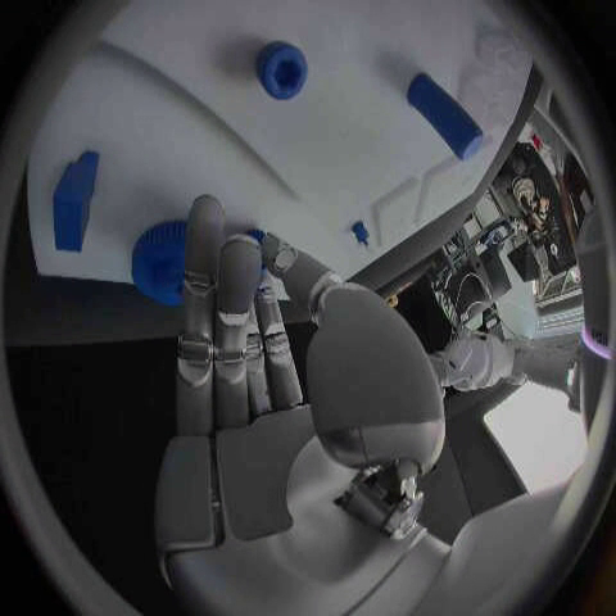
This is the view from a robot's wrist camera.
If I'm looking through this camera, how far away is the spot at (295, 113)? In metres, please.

0.060

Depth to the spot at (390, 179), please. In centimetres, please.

12.2

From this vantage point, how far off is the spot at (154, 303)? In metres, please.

0.135

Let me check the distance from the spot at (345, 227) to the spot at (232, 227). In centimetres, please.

11.1

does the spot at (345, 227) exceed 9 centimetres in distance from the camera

yep

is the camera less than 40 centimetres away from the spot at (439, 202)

yep

